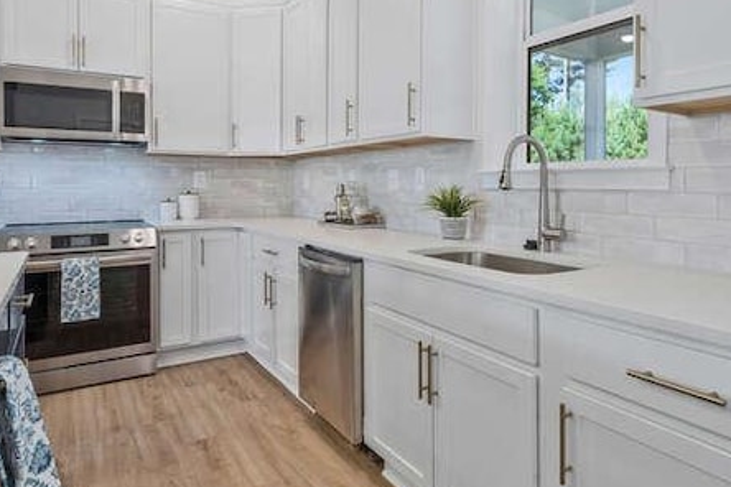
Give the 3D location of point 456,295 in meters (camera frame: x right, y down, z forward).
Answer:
(0.29, 0.16, 1.67)

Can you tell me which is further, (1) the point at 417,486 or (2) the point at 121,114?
(2) the point at 121,114

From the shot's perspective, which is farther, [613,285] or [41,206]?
[41,206]

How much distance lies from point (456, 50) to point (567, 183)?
2.73 feet

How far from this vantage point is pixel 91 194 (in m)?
3.88

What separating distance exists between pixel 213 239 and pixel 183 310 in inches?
18.7

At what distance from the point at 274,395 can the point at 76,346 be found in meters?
1.16

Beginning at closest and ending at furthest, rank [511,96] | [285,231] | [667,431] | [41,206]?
[667,431] → [511,96] → [285,231] → [41,206]

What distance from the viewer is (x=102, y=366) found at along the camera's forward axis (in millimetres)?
3382

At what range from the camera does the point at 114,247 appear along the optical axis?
332 centimetres

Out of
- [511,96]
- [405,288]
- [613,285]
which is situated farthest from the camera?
[511,96]

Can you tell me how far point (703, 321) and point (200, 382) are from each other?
2939mm

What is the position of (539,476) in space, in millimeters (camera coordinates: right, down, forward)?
(444, 589, 1380)

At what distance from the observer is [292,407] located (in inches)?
115

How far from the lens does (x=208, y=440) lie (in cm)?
260

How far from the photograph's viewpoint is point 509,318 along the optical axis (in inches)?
56.8

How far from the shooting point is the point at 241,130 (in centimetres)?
397

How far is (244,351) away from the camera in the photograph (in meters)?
3.88

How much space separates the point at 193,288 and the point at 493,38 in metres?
2.42

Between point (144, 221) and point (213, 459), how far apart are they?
2.10 meters

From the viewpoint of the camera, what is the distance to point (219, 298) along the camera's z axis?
3.71 metres

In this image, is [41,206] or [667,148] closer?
[667,148]

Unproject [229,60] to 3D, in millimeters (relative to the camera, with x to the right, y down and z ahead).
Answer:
(-955, -1315, 3917)
